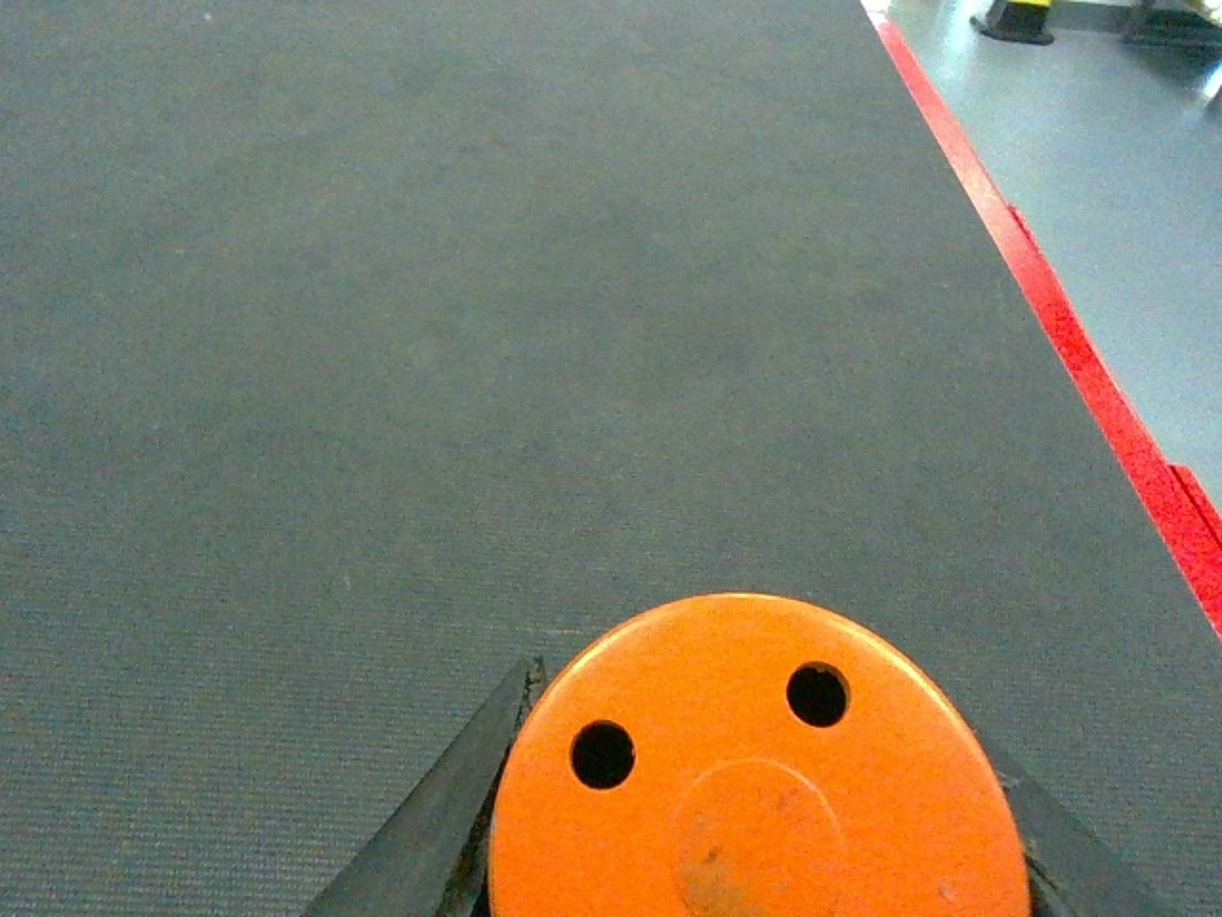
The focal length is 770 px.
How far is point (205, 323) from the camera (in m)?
0.389
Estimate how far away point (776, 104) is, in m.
0.650
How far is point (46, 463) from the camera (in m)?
0.317
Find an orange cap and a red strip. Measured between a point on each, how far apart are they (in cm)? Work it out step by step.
Orange cap: pixel (739, 755), depth: about 6.8 cm
Red strip: pixel (1180, 511), depth: about 35.4 cm
Gap across the image: about 25.0 cm
Depth gap = 35.4 - 6.8 = 28.6 cm
Distance = sqrt(gap across the image^2 + depth gap^2) = sqrt(25.0^2 + 28.6^2) = 38.0 cm
